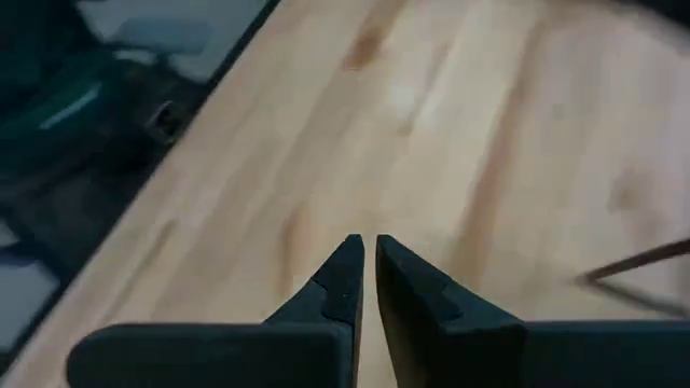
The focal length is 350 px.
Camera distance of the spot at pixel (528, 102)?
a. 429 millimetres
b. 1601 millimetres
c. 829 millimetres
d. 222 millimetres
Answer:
a
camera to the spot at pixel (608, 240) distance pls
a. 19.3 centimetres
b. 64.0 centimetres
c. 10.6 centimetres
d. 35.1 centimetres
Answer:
d
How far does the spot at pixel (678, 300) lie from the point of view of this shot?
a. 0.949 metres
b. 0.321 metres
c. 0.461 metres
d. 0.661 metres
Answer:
b
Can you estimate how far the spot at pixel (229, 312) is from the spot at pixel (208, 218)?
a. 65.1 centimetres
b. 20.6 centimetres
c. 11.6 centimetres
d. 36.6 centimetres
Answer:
c
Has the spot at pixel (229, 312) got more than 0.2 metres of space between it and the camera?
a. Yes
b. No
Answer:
a
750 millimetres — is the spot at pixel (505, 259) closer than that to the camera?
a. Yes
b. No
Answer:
a
